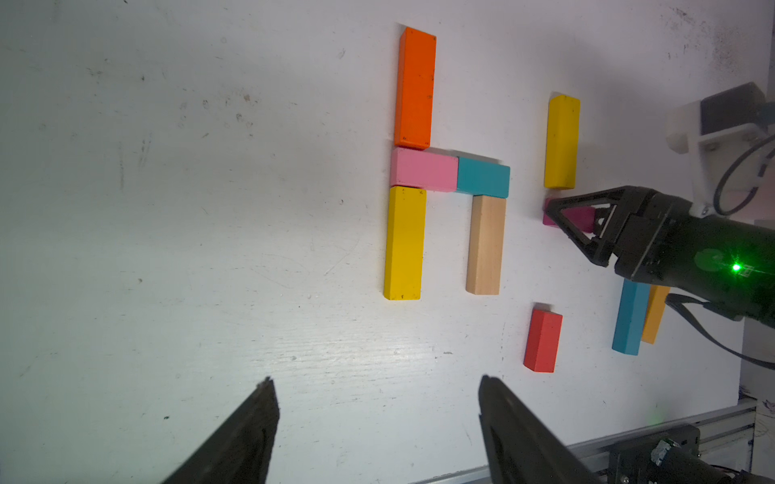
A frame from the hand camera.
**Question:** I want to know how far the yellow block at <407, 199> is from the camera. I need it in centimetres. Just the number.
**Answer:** 22.6

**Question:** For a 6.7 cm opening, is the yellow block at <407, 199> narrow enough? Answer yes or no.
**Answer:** yes

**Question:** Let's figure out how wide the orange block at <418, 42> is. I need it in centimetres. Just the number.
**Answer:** 3.1

